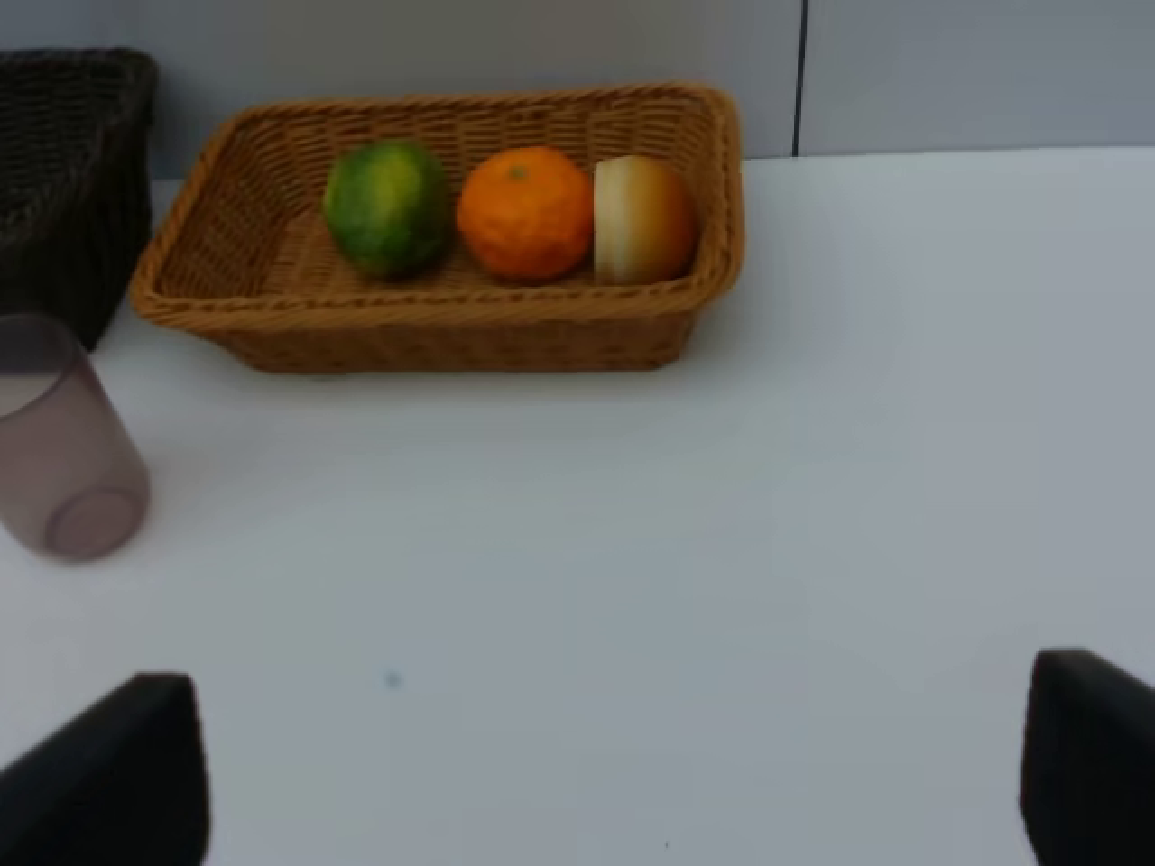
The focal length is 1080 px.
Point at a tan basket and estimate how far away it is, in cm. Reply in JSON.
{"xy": [453, 332], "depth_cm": 46.7}
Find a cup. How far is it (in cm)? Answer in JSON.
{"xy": [64, 460], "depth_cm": 40.7}
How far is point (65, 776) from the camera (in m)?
0.09
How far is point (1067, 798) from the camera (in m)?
0.11
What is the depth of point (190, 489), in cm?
46.7
